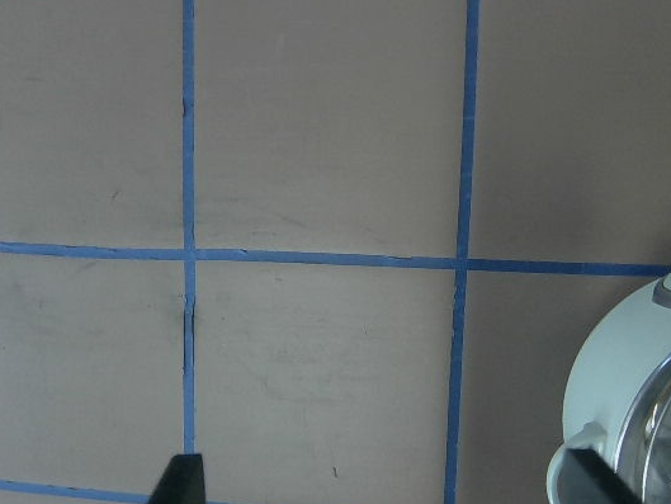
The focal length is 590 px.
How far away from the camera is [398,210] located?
502 mm

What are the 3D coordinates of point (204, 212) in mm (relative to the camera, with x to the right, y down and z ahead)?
(-117, -35, 524)

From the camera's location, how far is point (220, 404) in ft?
1.776

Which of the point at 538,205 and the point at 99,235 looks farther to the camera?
the point at 99,235

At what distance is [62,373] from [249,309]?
0.643 feet

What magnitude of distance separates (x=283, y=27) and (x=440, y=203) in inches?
7.91

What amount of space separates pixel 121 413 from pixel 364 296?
258 mm

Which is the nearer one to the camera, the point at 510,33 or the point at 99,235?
the point at 510,33

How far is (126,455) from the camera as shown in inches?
22.01

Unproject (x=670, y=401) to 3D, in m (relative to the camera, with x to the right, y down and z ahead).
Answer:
(0.205, 0.092, 0.358)

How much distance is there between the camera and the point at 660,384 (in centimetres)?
35.8

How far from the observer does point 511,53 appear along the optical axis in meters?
0.477

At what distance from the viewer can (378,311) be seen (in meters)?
0.513

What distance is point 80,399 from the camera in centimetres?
55.9

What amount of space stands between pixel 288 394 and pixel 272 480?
85mm

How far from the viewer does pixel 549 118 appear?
47.9cm

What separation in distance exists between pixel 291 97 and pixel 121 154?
0.163 metres

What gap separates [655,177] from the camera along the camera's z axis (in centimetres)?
47.3

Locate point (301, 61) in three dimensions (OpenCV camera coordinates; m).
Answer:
(-0.029, -0.162, 0.500)

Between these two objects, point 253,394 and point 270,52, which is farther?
point 253,394

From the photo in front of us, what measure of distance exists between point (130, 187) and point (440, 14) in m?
0.309
